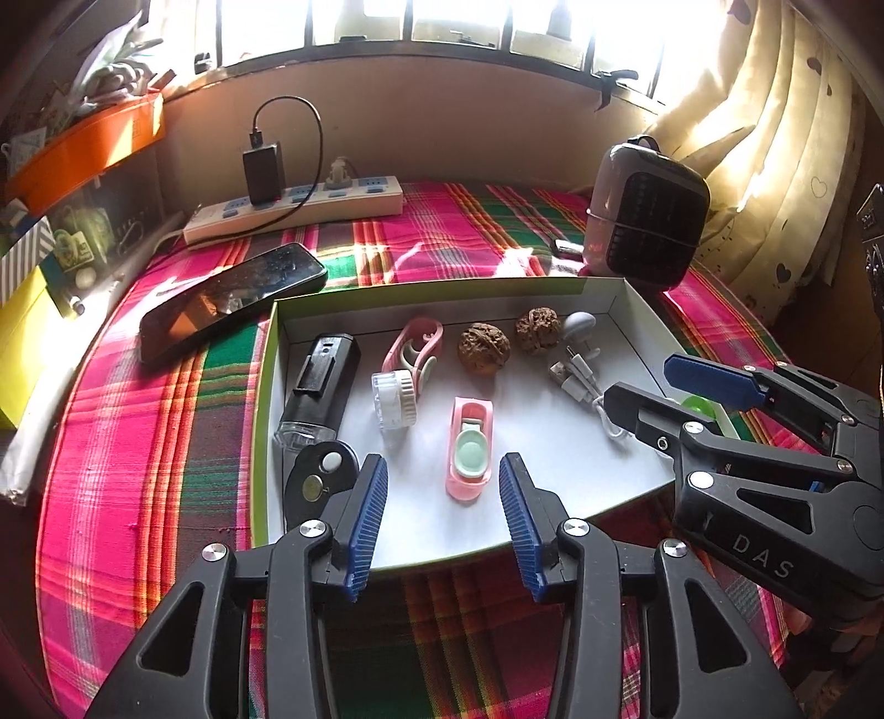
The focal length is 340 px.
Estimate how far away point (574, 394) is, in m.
0.189
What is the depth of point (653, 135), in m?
0.354
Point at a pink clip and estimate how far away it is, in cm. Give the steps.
Position in the image: (474, 415)
Edge pixels: (448, 447), (490, 450)
Size in the image = sqrt((490 - 448)^2 + (450 - 447)^2) = 42 px
Actual size: about 1.8 cm
Depth = focal length * actual size / size in the image = 340 * 1.8 / 42 = 14.6 cm
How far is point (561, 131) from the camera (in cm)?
40.2
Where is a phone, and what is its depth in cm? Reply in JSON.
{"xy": [210, 308], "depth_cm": 20.6}
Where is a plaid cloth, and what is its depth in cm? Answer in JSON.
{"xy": [462, 655], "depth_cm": 10.2}
